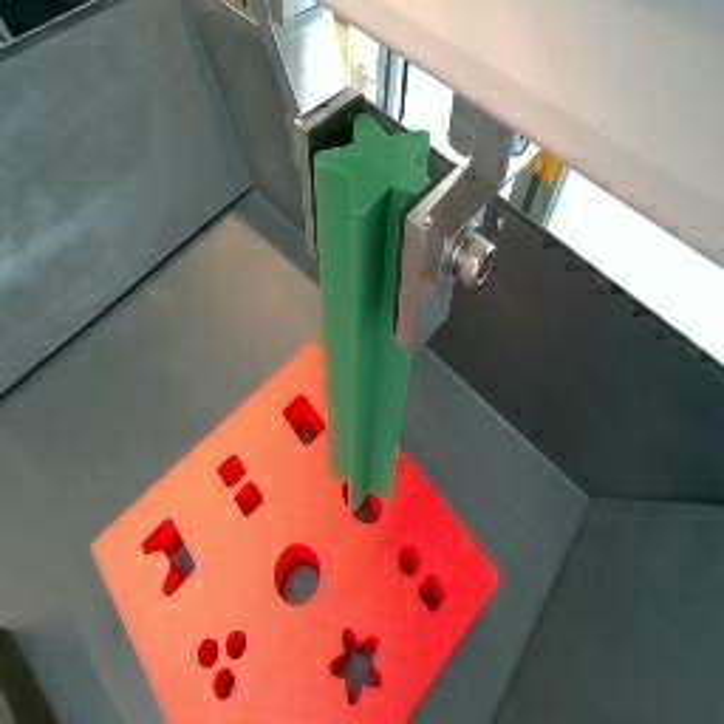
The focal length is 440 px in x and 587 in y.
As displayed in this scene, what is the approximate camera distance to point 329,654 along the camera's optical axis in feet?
1.048

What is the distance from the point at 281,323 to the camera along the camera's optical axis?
1.643 feet

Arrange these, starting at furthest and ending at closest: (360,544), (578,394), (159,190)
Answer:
(159,190) → (578,394) → (360,544)

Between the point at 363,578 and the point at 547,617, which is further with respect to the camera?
the point at 547,617

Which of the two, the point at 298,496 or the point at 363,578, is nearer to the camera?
the point at 363,578

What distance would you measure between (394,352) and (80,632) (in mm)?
359

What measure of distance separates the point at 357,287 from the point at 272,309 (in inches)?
15.20

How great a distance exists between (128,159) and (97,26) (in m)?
0.106

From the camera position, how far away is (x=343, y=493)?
1.222ft

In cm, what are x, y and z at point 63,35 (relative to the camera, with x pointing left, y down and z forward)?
(30.6, -25.9, 46.1)

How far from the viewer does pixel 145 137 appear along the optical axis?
510mm

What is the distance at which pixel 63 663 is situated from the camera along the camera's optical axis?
355mm

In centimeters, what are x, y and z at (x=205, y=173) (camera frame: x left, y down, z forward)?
(18.6, -17.6, 54.9)

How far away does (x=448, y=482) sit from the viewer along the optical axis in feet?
1.414

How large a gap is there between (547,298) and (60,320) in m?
0.487

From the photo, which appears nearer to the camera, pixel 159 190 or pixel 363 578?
pixel 363 578

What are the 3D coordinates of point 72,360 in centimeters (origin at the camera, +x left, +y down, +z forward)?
(30.3, -0.1, 47.0)

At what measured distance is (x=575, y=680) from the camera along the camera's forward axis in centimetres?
32.9

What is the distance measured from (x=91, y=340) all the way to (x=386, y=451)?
412 mm

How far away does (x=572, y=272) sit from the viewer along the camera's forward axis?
336 mm

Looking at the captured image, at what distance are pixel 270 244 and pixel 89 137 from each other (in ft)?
0.698

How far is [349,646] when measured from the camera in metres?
0.347

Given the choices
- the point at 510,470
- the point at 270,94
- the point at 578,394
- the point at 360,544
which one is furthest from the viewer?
the point at 270,94
